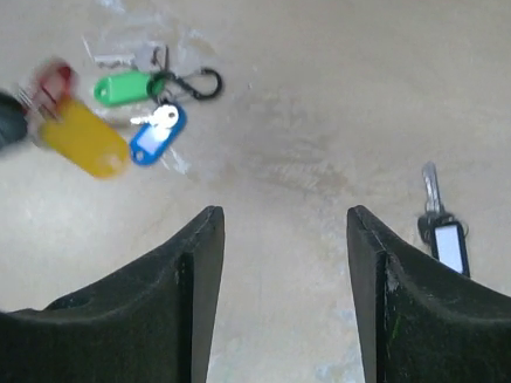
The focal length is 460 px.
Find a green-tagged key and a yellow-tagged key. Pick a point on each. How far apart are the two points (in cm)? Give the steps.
Green-tagged key: at (121, 89), depth ≈ 31.8 cm
Yellow-tagged key: at (78, 136), depth ≈ 17.2 cm
Gap in the image plane ≈ 5.6 cm
Depth gap = 31.8 − 17.2 = 14.6 cm
Total distance = √(gap in the image plane² + depth gap²) = √(5.6² + 14.6²) = 15.6 cm
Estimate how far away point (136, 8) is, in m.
0.334
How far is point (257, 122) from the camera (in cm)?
31.4
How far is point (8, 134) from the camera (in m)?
0.157
